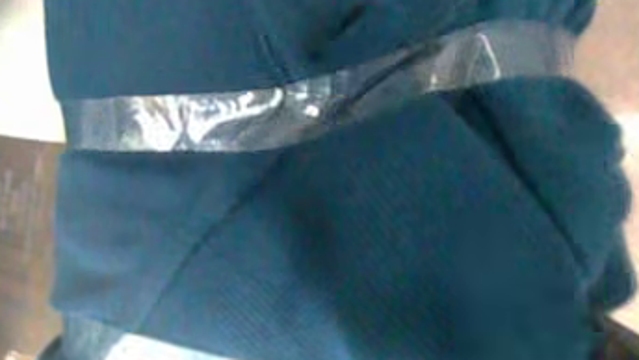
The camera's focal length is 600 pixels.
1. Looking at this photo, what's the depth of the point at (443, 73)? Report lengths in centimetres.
Around 10.9 centimetres
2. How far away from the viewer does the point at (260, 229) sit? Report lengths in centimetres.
Around 11.9 centimetres
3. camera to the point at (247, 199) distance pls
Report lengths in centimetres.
Around 12.0 centimetres
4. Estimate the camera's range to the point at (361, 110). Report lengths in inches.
Around 4.4 inches
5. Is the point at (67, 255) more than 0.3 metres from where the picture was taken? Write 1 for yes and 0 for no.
0
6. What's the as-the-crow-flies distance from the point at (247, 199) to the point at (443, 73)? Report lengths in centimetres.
Around 4.3 centimetres
